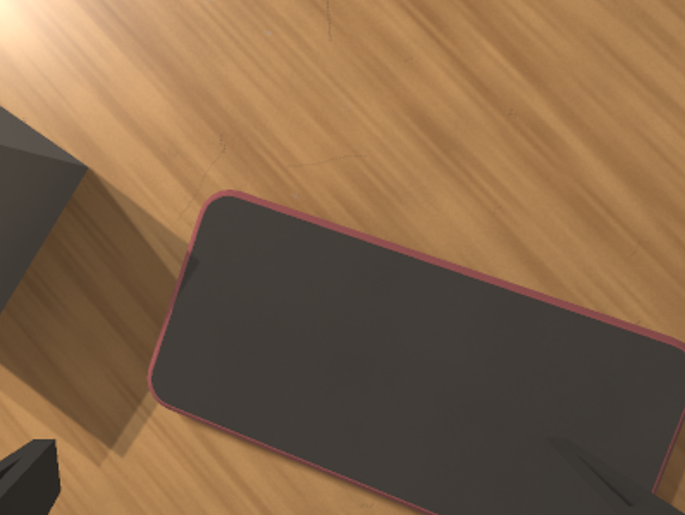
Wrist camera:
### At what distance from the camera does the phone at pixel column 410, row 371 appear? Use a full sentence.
In this image, the depth of the phone at pixel column 410, row 371 is roughly 15.9 centimetres.

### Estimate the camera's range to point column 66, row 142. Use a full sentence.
From the viewpoint of this photo, point column 66, row 142 is 17.5 centimetres away.

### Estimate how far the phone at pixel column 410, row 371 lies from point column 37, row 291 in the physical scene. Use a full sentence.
The direct distance between point column 37, row 291 and the phone at pixel column 410, row 371 works out to 12.0 centimetres.

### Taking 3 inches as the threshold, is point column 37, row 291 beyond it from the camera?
yes

